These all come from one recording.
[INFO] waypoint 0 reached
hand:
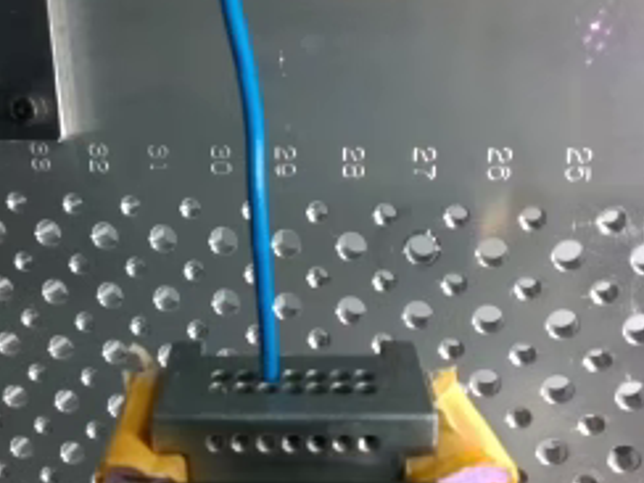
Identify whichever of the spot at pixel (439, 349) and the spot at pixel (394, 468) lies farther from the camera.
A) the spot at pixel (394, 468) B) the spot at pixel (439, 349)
B)
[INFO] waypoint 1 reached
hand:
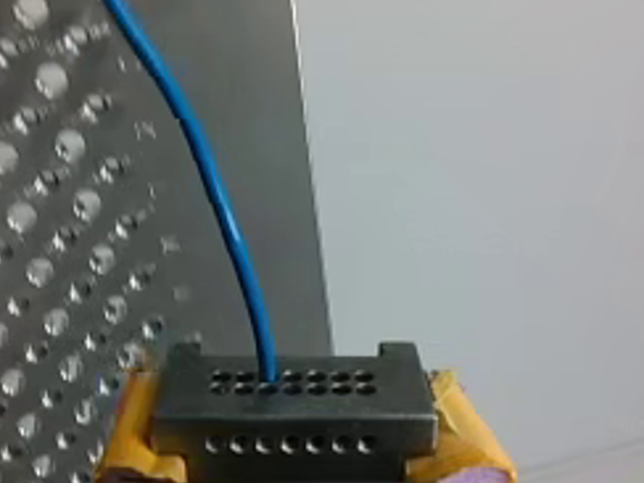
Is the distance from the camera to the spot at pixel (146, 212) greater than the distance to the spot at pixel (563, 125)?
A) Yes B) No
B)
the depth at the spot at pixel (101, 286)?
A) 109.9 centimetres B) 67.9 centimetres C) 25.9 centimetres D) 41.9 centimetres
C)
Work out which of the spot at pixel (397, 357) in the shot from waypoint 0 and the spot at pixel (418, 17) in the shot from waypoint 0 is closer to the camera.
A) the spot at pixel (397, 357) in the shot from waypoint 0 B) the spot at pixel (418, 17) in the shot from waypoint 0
A)
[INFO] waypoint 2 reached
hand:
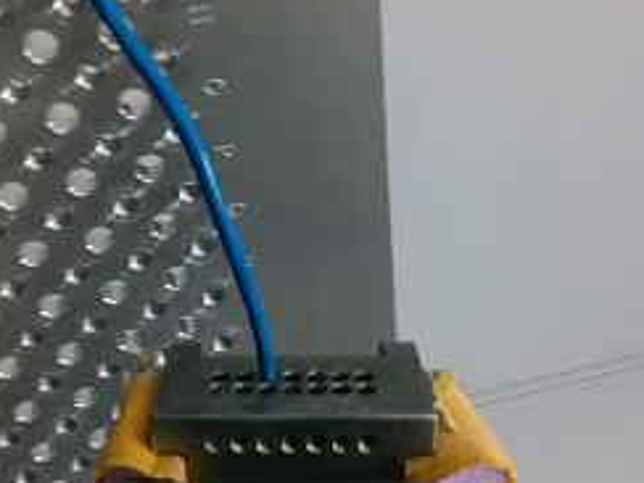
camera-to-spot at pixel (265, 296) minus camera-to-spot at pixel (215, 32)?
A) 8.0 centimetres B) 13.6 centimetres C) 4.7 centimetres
C)
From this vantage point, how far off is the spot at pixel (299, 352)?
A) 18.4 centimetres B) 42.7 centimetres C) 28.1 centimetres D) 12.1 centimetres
C)
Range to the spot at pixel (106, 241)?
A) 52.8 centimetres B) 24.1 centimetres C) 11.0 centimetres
B)
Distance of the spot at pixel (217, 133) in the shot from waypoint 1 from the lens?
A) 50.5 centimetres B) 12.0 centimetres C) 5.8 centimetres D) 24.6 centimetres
D)
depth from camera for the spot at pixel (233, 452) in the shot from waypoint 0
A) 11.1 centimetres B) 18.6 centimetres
A)
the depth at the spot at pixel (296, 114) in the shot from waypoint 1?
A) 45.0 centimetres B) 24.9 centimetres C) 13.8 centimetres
B)
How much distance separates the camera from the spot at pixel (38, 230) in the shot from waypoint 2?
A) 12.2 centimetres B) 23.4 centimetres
B)
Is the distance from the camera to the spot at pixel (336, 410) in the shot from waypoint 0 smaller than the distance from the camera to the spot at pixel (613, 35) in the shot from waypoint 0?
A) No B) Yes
B)
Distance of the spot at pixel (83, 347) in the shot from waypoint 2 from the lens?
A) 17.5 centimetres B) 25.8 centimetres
B)
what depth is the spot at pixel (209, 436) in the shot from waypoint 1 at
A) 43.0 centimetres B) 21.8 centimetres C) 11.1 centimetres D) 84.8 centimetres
C)
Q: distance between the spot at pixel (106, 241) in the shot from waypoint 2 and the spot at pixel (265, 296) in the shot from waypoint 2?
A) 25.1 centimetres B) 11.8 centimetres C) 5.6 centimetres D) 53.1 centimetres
C)
